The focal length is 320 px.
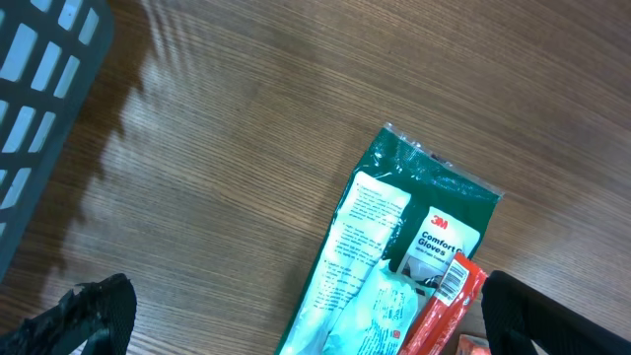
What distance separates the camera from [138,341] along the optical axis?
25.2cm

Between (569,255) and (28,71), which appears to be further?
(569,255)

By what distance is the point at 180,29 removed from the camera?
254mm

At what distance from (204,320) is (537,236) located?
31.8cm

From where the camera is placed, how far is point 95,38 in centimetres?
21.9

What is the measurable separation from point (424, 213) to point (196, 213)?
189 millimetres

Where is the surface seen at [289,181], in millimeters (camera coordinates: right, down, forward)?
(-23, 3, 270)

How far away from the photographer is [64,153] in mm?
241

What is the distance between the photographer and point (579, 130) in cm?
31.7

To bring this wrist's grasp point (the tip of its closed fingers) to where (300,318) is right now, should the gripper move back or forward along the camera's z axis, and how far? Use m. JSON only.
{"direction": "forward", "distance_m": 0.157}

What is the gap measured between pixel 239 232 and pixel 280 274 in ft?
0.164

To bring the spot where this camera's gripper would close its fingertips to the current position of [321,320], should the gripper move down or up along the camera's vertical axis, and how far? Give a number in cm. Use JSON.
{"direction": "down", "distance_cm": 8.0}

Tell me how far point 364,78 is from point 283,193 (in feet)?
0.401

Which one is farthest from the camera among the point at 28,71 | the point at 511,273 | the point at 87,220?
the point at 511,273

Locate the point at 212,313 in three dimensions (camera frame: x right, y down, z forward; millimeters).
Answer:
(-85, 110, 261)

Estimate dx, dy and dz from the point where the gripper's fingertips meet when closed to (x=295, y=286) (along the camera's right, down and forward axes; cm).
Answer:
(-1.7, 5.8, 17.6)

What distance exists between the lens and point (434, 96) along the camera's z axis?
0.291 metres

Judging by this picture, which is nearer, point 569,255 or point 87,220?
point 87,220

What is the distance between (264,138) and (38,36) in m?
0.149

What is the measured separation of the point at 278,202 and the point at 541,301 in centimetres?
21.4

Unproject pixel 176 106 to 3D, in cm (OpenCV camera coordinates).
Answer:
(-11.1, -5.7, 25.4)

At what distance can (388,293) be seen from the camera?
23.8 centimetres

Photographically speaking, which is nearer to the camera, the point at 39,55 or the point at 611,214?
the point at 39,55

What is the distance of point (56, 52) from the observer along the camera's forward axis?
185mm

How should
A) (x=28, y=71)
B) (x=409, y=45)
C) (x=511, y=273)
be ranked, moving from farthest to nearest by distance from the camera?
(x=511, y=273) > (x=409, y=45) > (x=28, y=71)

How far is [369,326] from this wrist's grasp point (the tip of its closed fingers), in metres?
0.165

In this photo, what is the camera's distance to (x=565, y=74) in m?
0.313
